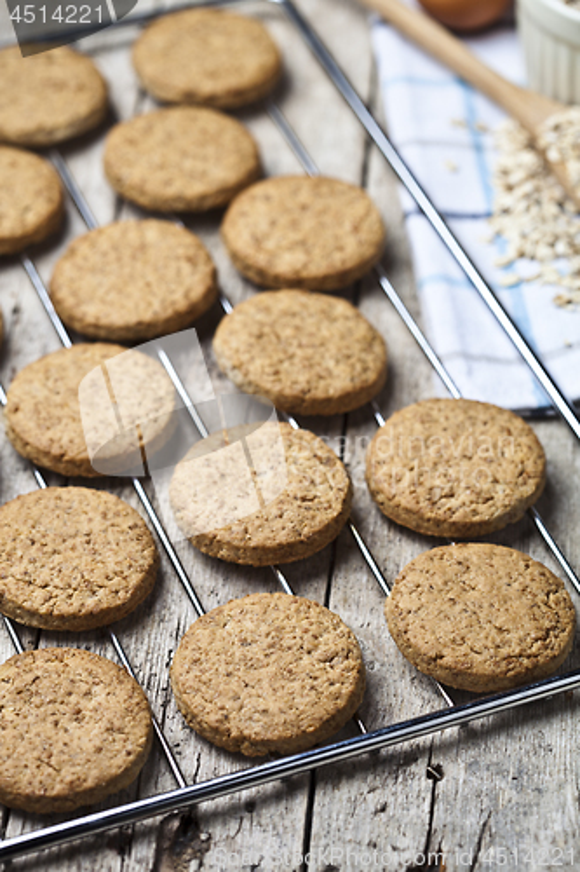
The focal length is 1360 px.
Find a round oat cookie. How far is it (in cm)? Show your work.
Pixel: (269, 674)
Opposite edges: (171, 681), (363, 668)
Span in the image = √((363 − 171)² + (681 − 668)²) = 192 px
Physical span ≈ 6.5 cm
Distance = focal length × physical span ÷ span in the image = 1360 × 6.5 ÷ 192 = 46.0 cm
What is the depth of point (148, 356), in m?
0.551
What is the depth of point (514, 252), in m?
0.609
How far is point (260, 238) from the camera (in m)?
0.599
